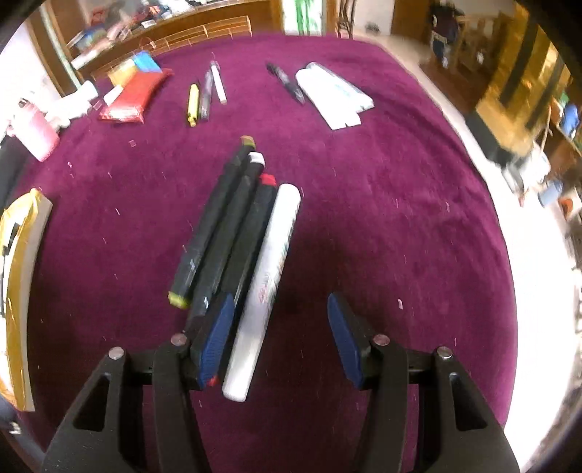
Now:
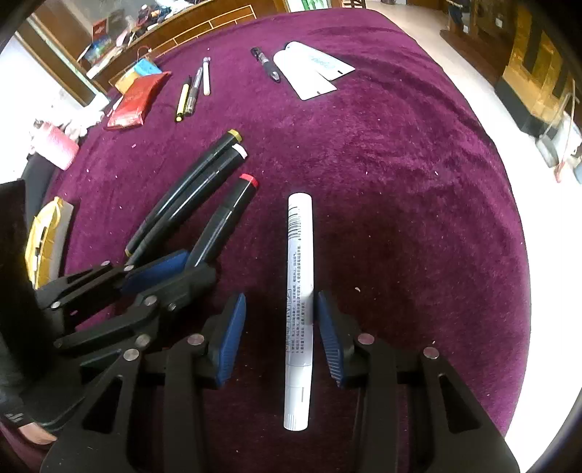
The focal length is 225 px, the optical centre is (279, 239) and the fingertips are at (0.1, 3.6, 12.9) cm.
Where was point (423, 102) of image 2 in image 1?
[433, 141]
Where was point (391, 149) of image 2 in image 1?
[412, 182]
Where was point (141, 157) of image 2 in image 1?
[144, 158]
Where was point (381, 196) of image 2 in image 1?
[409, 224]
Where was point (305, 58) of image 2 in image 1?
[329, 83]
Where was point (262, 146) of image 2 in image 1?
[296, 164]
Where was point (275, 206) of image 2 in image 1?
[319, 223]
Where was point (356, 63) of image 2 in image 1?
[375, 98]
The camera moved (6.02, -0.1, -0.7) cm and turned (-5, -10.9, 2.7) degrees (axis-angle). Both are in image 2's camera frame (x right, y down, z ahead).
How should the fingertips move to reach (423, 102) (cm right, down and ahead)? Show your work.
Match in image 1: (433, 141)
Lens distortion: too large to triangulate
Depth: about 14.8 cm
Right of the camera: about 13.4 cm
Down from the camera: about -12.8 cm
Offset = (right, down, depth) - fingertips = (13.4, -12.8, 14.8) - (0.1, 3.6, 12.9) = (13.3, -16.4, 1.9) cm
Between the fingers? no
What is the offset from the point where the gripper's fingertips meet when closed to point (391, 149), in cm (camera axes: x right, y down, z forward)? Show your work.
Match in image 1: (412, 182)
Lens distortion: too large to triangulate
Depth: about 14.6 cm
Right of the camera: about 8.5 cm
Down from the camera: about -6.9 cm
Offset = (right, down, depth) - fingertips = (8.5, -6.9, 14.6) - (0.1, 3.6, 12.9) = (8.4, -10.5, 1.7) cm
Between the fingers? no
